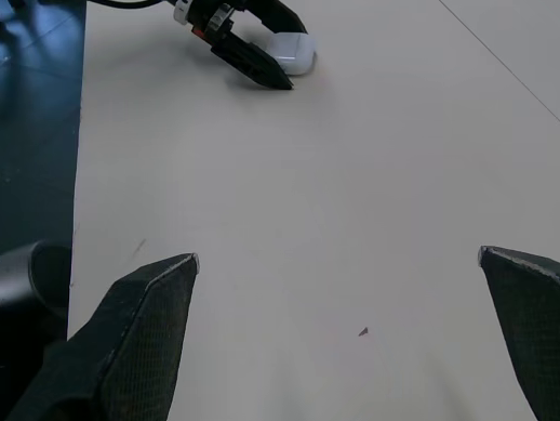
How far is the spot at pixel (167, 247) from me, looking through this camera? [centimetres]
approx. 29 centimetres
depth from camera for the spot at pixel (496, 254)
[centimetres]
approx. 9 centimetres
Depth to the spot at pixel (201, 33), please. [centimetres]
approx. 36 centimetres
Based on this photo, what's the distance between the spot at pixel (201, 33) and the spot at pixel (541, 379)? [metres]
approx. 0.36 metres
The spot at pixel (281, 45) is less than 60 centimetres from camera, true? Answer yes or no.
yes
